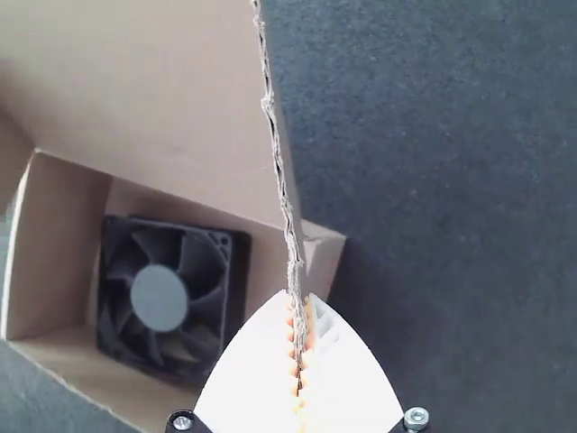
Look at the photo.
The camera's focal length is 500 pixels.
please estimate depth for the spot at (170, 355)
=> 0.311 m
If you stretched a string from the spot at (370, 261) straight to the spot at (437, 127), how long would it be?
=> 0.089 m
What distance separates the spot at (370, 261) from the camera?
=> 0.290 m
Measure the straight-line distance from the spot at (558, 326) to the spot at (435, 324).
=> 0.081 m
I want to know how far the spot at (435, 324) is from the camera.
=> 0.279 m
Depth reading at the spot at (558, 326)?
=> 0.259 m
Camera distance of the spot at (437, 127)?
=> 0.280 m
